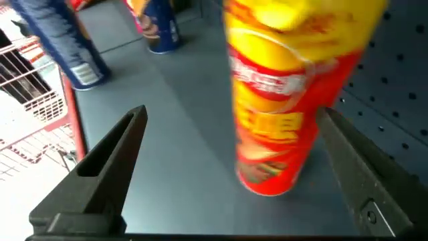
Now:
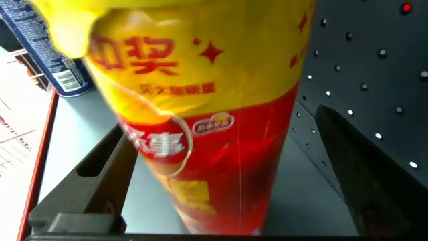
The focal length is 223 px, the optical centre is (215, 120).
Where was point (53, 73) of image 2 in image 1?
[72, 68]
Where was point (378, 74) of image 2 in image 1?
[380, 32]
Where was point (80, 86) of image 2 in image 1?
[97, 78]
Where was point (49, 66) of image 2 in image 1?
[68, 61]
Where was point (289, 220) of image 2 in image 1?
[314, 161]
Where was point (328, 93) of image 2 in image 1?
hidden
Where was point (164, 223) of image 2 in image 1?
[215, 180]
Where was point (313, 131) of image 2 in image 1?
hidden
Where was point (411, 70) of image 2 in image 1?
[407, 25]
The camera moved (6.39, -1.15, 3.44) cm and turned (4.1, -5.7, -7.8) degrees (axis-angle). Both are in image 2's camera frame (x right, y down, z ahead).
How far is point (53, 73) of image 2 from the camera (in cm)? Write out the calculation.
Match in image 1: (72, 68)
Lens distortion: small
Corrected for the turn = (72, 68) rotated by (-4.1, 5.7, 7.8) degrees = (110, 71)
Parallax in x = 110 - 53 = 57 px
Pixels from centre = 110 - 215 = -105 px
Depth = (focal length × move right - pixels from centre × move ahead) / parallax = (223 × 6.39 - (-105) × 3.44) / 57 = (1424.97 - (-361.2)) / 57 = 1786.17 / 57 = 31.3 cm
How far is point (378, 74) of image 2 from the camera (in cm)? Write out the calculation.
Match in image 1: (380, 32)
Lens distortion: small
Corrected for the turn = (380, 32) rotated by (-4.1, 5.7, 7.8) degrees = (423, 69)
Parallax in x = 423 - 378 = 45 px
Pixels from centre = 423 - 215 = 208 px
Depth = (focal length × move right - pixels from centre × move ahead) / parallax = (223 × 6.39 - 208 × 3.44) / 45 = (1424.97 - 715.52) / 45 = 709.45 / 45 = 15.8 cm
